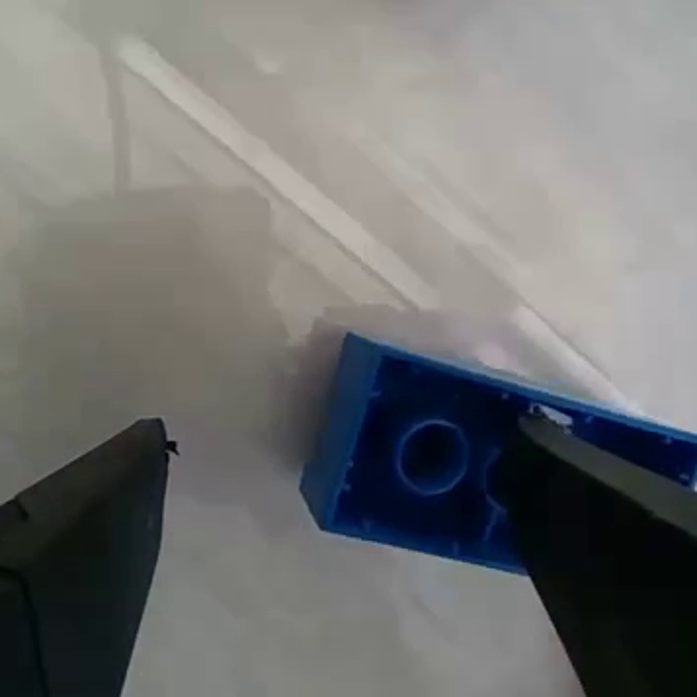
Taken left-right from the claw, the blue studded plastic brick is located 2 cm to the right.
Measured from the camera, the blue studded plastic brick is 12 cm away.
